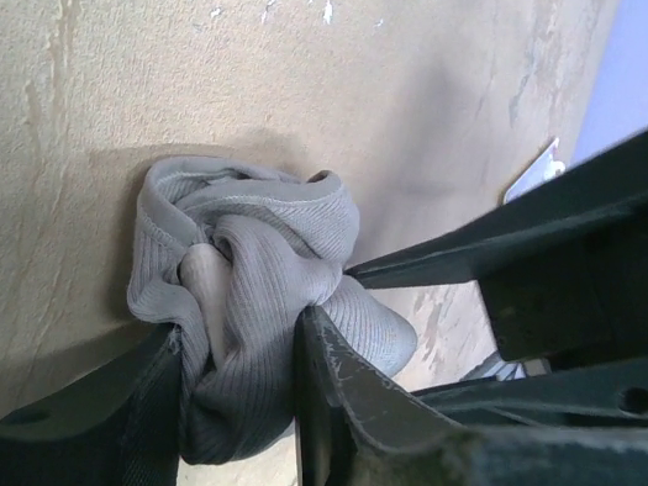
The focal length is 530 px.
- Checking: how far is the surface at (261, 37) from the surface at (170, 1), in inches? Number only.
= 1.4
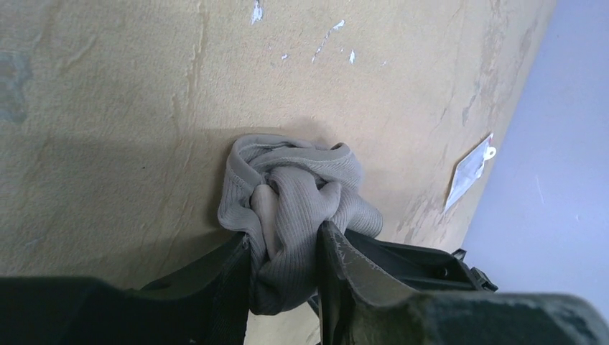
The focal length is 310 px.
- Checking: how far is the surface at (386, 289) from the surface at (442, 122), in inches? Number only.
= 11.6
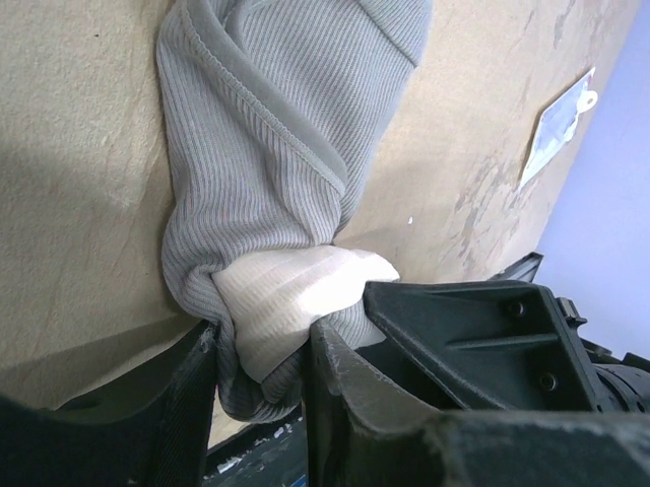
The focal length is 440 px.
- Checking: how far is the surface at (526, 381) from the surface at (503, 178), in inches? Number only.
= 10.5
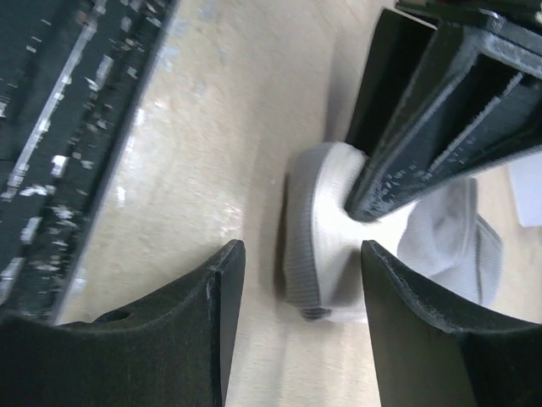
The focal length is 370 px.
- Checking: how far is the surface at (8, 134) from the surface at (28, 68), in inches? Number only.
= 0.9
